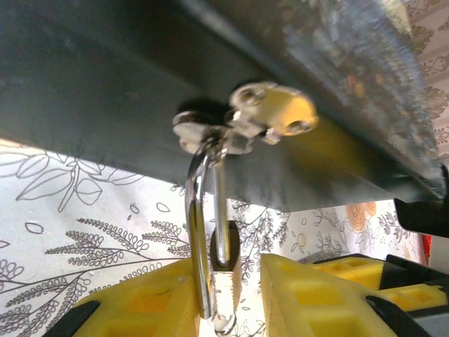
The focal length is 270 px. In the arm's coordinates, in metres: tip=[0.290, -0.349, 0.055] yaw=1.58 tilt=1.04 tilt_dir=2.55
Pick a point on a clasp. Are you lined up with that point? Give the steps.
Clasp: pixel (245, 125)
Going straight down, the gripper lands at: (232, 269)
Gap right in the image ~ -0.027 m, after correcting for the viewing angle (in raw pixels, the point is right of the landing spot)
Gap up in the image ~ 0.032 m
Image right, in the arm's axes = (cos(yaw), sin(yaw)) = (cos(1.58), sin(1.58)) = (-0.009, 1.000)
Image up, in the arm's axes = (-sin(yaw), cos(yaw)) = (-1.000, -0.009)
Move = gap right * image right + gap up * image up = -0.027 * (-0.009, 1.000) + 0.032 * (-1.000, -0.009) = (-0.032, -0.027) m
New position = tip + move = (0.290, -0.349) + (-0.032, -0.027) = (0.258, -0.376) m
Length of the move = sqrt((-0.032)**2 + (-0.027)**2) = 0.042 m
Lined up (within 0.02 m)? 0.042 >= 0.02, so no
